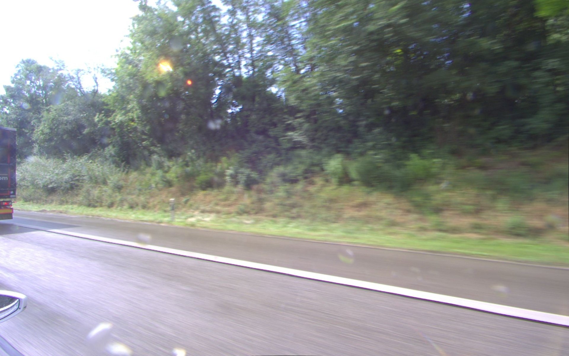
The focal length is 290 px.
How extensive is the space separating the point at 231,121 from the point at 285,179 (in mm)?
8043

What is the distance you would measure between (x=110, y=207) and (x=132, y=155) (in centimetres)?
706

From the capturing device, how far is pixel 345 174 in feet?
43.1

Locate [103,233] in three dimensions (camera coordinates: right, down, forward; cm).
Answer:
(-576, 154, 926)

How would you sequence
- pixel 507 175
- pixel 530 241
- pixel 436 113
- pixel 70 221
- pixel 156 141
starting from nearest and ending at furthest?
pixel 530 241 < pixel 507 175 < pixel 70 221 < pixel 436 113 < pixel 156 141

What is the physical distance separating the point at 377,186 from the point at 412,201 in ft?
6.14

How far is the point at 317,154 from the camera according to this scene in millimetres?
14999

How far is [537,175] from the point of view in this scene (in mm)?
9759

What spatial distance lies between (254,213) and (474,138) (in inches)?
385

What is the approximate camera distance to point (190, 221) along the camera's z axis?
1222 cm

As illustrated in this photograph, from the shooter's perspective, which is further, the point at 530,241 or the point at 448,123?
the point at 448,123

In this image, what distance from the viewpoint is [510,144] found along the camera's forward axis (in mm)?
11532

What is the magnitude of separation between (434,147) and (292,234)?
7123 millimetres

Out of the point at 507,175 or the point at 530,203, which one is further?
the point at 507,175

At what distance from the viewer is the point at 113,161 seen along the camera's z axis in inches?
950

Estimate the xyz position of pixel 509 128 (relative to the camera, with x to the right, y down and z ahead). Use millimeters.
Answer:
(8668, -2039, 11205)

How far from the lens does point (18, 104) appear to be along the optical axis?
37.8 m

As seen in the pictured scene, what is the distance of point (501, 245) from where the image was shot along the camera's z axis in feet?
25.7

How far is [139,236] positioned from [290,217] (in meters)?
5.76

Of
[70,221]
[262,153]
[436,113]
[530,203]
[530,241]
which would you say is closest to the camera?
[530,241]

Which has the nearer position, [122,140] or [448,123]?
[448,123]

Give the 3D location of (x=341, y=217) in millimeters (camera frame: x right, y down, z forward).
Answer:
(2168, 1264, 11178)

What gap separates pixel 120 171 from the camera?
23.5 m
